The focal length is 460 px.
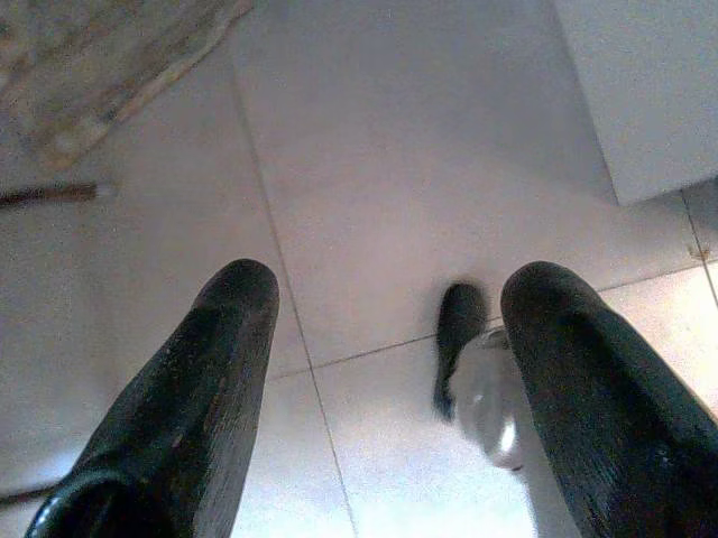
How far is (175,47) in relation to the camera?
2.220 ft

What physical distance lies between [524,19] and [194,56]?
479mm

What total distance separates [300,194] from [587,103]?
42.0 centimetres

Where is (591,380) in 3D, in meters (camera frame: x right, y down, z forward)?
(0.034, 0.017, 0.068)

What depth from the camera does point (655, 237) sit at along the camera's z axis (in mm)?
620

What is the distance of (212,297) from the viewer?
3.24 inches

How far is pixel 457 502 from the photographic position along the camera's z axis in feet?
2.069

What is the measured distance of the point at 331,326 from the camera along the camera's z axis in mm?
649

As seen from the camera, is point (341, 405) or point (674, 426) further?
point (341, 405)

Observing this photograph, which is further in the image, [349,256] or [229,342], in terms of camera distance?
[349,256]

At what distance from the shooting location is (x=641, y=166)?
1.819ft

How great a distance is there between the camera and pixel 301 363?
2.139 feet

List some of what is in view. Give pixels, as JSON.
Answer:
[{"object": "beige rug", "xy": [125, 57]}]

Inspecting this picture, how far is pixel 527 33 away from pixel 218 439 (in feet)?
2.362

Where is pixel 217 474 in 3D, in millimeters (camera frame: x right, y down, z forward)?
(-21, 30, 66)

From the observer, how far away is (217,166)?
0.675 metres

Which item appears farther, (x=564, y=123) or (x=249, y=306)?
(x=564, y=123)

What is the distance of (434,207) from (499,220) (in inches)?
3.58
